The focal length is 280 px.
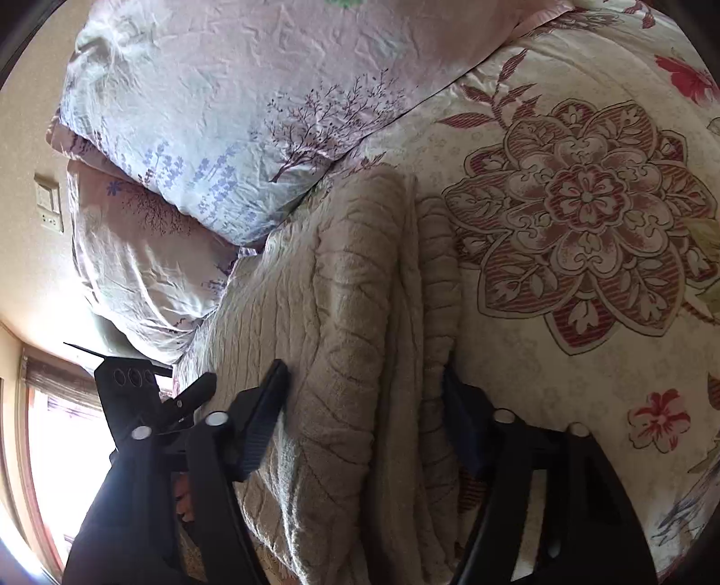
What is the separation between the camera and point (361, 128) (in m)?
0.194

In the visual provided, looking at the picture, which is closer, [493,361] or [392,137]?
[493,361]

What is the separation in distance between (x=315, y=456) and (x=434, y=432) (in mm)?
45

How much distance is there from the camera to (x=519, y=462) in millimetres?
54

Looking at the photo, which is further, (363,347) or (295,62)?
(295,62)

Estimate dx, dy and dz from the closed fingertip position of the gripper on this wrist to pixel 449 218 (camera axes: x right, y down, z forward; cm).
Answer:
(4.5, -7.5, 0.5)

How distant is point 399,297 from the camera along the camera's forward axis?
10.4 cm

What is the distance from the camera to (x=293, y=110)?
0.161 m

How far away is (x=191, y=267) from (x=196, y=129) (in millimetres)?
203

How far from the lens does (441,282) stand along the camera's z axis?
11.5 centimetres

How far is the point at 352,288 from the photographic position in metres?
0.095

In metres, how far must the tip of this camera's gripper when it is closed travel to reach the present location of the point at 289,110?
0.175

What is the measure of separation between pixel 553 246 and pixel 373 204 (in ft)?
0.255

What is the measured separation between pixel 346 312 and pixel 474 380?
6.1 cm

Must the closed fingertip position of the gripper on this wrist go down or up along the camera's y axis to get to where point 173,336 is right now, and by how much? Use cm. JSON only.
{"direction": "down", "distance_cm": 5.0}

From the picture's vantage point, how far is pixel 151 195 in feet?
0.888

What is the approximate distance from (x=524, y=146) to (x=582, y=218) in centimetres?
5.4

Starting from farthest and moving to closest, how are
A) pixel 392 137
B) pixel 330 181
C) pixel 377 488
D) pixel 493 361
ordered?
pixel 330 181 > pixel 392 137 > pixel 493 361 > pixel 377 488

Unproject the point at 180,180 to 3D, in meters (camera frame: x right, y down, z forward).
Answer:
(-0.173, -0.108, 0.212)

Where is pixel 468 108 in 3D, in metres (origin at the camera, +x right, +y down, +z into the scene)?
(0.073, -0.122, 0.145)

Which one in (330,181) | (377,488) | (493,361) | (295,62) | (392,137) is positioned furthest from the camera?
(330,181)

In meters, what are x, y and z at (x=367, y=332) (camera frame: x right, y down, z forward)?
(0.003, 0.013, 0.090)

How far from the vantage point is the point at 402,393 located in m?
0.089

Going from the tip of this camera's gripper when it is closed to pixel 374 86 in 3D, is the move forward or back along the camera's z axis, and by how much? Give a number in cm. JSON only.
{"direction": "forward", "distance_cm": 2.2}

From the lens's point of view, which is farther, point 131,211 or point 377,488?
point 131,211

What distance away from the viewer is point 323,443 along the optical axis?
0.252 feet

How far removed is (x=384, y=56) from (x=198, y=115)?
138mm
